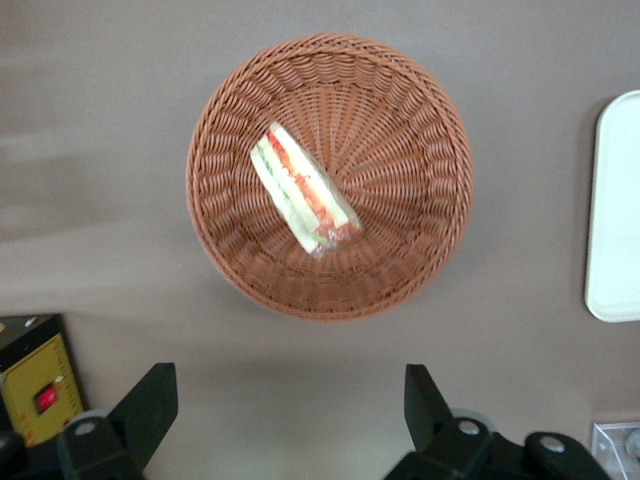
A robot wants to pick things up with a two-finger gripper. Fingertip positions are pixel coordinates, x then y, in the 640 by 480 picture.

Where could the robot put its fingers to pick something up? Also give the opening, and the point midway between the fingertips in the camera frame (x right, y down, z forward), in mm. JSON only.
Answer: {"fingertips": [[285, 239], [346, 181]], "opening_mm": 78, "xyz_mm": [-7, -31, 356]}

